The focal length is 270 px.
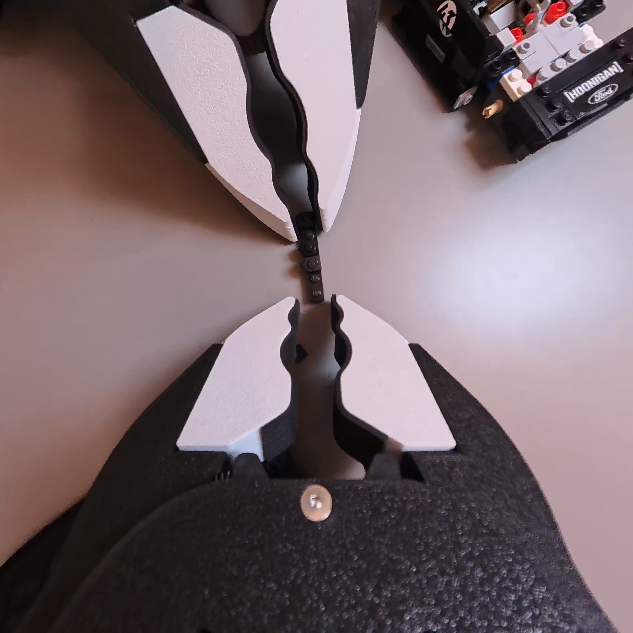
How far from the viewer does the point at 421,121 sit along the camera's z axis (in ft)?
0.506

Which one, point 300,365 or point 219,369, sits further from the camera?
point 300,365

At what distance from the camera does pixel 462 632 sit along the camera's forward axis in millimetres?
36

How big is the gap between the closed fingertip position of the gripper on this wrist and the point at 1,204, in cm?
20.2

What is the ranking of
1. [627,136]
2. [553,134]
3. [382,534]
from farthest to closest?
[627,136]
[553,134]
[382,534]

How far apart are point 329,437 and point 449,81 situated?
21.0cm

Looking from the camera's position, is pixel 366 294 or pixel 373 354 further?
pixel 366 294

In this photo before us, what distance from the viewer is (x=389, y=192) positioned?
6.00 inches

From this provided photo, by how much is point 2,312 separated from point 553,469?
1.057 ft

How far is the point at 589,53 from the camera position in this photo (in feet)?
0.419

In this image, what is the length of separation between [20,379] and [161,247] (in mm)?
112

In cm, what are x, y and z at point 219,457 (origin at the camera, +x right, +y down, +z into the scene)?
(-2.2, 3.3, 6.1)

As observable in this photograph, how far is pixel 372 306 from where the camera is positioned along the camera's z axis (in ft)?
0.489

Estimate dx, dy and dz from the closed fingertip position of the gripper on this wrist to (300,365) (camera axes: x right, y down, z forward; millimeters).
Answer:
(-9, 36, 4)

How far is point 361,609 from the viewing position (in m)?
0.038

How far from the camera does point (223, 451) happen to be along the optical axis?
6.2 centimetres

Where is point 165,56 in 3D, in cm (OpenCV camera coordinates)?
(-4.9, -8.5, 8.6)

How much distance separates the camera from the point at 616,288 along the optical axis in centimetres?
14.4

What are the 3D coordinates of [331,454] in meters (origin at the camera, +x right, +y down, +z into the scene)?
(0.008, 0.075, 0.145)

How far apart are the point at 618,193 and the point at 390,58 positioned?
15.0 cm

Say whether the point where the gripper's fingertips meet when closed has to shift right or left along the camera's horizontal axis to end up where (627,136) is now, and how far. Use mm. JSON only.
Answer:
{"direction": "right", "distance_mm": 174}

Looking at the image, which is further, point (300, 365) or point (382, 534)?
point (300, 365)

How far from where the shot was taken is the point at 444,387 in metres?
0.078

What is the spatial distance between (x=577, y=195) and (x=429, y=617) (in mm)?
202

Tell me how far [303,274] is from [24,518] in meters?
0.208

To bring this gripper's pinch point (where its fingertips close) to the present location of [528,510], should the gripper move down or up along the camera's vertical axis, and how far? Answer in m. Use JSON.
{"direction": "down", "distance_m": 0.046}

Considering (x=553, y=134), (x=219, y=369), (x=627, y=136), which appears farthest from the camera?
(x=627, y=136)
